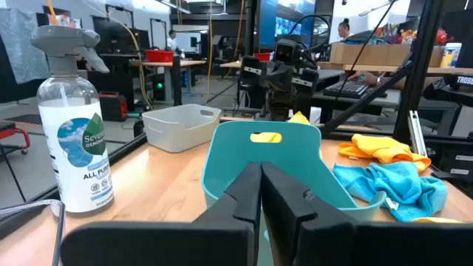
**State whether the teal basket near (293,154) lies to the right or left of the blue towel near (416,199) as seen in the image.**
Left

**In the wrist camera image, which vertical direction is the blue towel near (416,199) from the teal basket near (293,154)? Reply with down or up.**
Down

